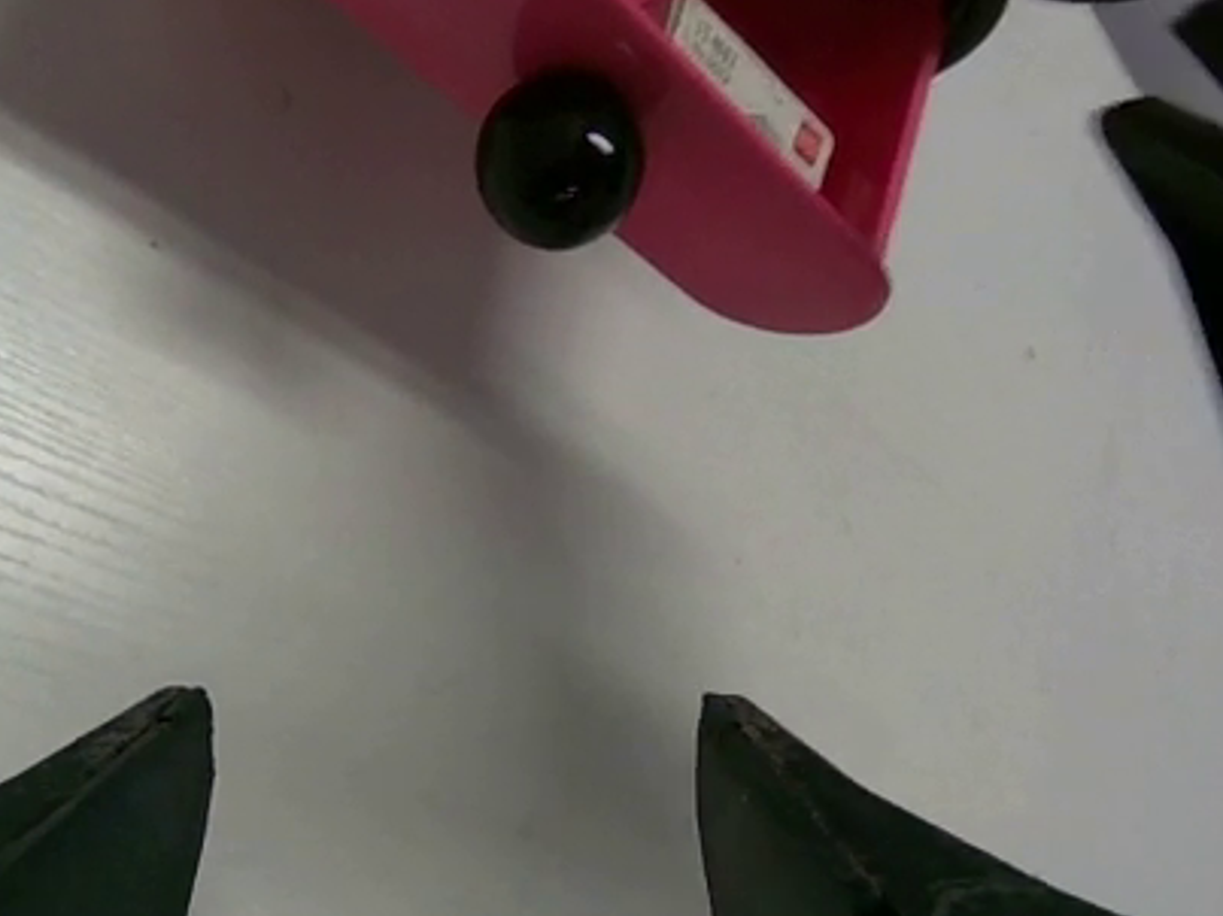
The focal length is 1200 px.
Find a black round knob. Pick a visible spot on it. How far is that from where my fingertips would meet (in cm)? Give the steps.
Where the fingertips would meet: pixel (447, 719), depth: about 14.9 cm
Black round knob: pixel (562, 156), depth: about 20.0 cm
Ahead = object depth - fingertip depth = 20.0 - 14.9 = 5.1 cm
Right of the fingertips: about 1.8 cm
Down from the fingertips: about -8.9 cm
Total distance = sqrt(ahead^2 + right^2 + down^2) = sqrt(5.1^2 + 1.8^2 + (-8.9)^2) = 10.4 cm
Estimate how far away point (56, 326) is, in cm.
23.6
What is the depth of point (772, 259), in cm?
24.7
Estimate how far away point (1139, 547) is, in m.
0.649
